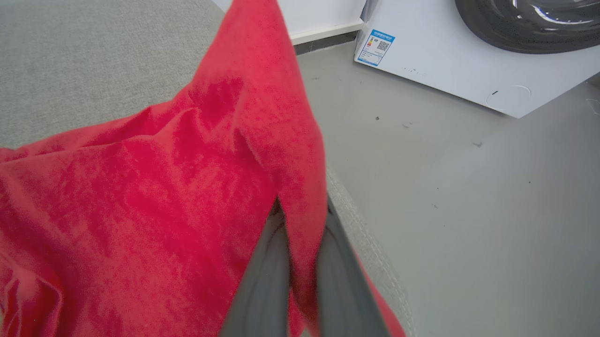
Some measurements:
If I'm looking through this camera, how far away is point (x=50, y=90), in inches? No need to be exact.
around 6 in

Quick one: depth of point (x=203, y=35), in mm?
around 241 mm

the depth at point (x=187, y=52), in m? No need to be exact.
around 0.22 m

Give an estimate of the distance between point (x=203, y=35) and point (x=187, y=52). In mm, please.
around 36 mm

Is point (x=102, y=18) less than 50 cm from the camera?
yes

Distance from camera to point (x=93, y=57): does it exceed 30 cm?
no

